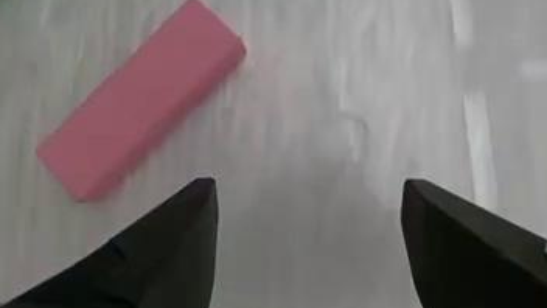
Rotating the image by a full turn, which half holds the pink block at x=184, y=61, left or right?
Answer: left
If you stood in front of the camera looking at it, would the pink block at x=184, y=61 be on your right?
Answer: yes
